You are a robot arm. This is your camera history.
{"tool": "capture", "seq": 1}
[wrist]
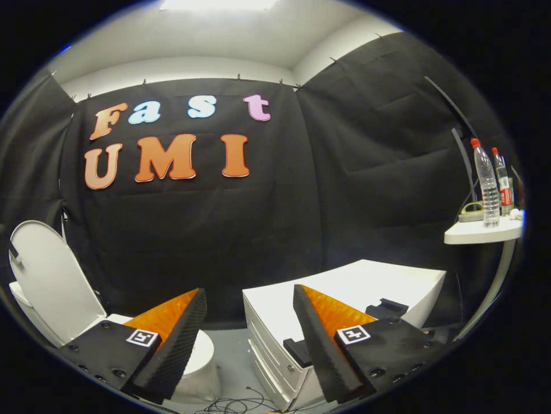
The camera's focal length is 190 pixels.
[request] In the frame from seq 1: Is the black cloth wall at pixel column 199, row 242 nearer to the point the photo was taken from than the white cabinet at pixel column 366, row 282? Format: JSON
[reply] {"value": false}
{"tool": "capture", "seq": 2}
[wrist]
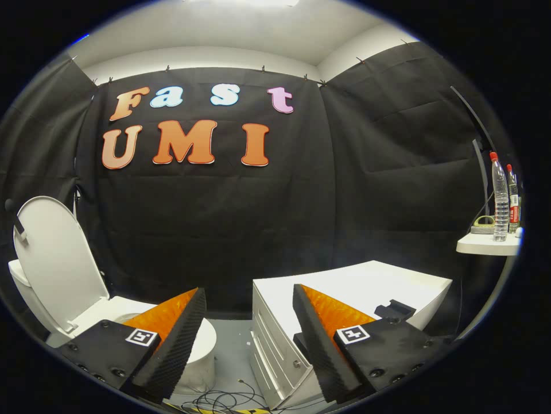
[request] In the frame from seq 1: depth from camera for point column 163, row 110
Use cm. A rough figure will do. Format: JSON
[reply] {"value_cm": 98}
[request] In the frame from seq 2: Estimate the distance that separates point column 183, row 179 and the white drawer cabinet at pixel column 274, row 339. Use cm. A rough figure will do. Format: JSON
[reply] {"value_cm": 102}
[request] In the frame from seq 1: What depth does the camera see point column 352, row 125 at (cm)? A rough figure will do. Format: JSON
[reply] {"value_cm": 105}
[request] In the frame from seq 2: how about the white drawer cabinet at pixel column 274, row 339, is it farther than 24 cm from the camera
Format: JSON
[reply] {"value": true}
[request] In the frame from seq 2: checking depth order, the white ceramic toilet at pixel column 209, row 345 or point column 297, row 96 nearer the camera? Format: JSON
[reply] {"value": "white ceramic toilet at pixel column 209, row 345"}
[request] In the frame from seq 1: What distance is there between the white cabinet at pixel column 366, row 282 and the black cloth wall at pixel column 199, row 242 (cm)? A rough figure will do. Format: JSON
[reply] {"value_cm": 91}
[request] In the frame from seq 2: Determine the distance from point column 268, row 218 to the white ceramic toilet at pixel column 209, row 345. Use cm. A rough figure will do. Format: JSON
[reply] {"value_cm": 86}
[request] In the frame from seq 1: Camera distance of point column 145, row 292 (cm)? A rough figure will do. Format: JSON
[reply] {"value_cm": 91}
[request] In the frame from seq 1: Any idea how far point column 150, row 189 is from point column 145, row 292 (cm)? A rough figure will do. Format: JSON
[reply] {"value_cm": 78}
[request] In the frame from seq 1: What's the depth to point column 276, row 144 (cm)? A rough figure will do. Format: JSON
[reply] {"value_cm": 122}
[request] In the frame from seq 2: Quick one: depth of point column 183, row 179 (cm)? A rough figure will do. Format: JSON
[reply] {"value_cm": 100}
